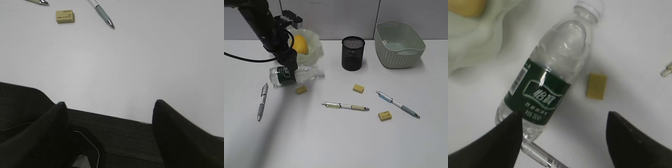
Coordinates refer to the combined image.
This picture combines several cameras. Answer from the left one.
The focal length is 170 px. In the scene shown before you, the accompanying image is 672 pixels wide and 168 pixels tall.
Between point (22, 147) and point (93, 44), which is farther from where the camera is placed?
point (93, 44)

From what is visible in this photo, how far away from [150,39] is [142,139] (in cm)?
74.9

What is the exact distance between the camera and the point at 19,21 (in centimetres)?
33.7

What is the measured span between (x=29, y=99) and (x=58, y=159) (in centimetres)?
99.6

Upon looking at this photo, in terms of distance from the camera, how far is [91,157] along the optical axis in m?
0.81

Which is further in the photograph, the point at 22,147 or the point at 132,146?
the point at 132,146

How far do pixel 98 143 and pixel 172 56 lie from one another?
2.498 feet

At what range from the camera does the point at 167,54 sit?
319 mm

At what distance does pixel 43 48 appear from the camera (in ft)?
1.06

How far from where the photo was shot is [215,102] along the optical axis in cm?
29.8

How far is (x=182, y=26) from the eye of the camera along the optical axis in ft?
1.09

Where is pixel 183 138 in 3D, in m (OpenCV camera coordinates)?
(0.031, 0.027, 0.077)

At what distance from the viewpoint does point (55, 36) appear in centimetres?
33.0

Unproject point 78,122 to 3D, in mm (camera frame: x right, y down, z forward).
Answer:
(-192, 251, 960)

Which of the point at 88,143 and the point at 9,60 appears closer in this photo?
the point at 9,60

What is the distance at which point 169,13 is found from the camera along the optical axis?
34.0 centimetres

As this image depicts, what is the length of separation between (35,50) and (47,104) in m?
0.73
